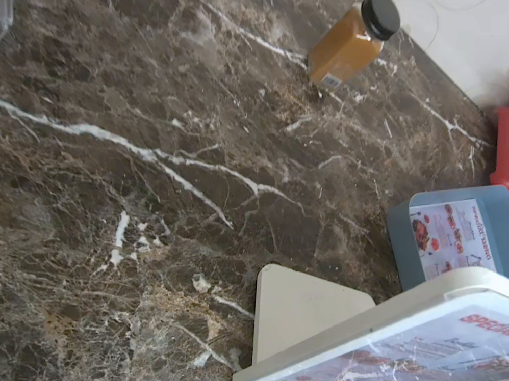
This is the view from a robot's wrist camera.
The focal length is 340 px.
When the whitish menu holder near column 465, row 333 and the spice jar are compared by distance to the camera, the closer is the whitish menu holder.
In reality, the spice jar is 5.3 centimeters wide.
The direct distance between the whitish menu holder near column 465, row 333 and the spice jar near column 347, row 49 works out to 28.9 centimeters.
